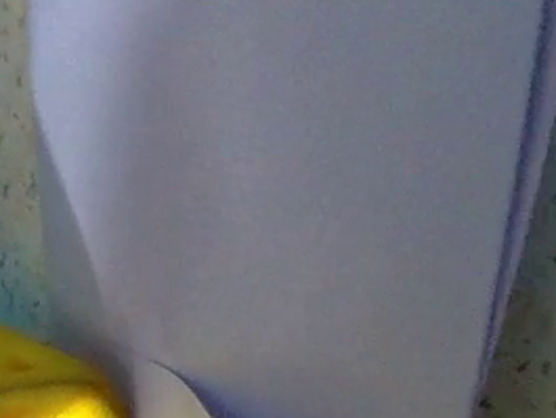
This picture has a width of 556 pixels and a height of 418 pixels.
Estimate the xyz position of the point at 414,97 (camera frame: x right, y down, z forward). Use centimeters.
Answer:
(1.4, -1.1, 8.5)

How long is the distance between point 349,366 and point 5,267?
8.8cm

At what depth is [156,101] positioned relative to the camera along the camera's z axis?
11.6 cm

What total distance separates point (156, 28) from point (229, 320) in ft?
0.136

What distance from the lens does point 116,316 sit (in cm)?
12.9

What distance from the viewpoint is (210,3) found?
4.19 inches

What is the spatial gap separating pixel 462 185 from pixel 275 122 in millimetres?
27

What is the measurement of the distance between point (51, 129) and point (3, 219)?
0.028 meters

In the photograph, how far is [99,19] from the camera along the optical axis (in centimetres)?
12.4

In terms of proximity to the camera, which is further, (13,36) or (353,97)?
(13,36)

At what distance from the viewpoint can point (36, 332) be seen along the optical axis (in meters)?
0.150

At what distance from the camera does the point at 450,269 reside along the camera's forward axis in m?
0.084

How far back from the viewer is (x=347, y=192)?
3.65 inches

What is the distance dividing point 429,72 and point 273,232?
0.028m

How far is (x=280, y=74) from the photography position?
3.88 inches

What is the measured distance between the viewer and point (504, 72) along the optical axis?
0.258 feet

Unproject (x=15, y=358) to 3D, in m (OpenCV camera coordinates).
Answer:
(-0.041, 0.023, 0.126)

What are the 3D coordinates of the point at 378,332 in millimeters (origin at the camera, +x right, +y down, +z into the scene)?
(11, 14, 91)
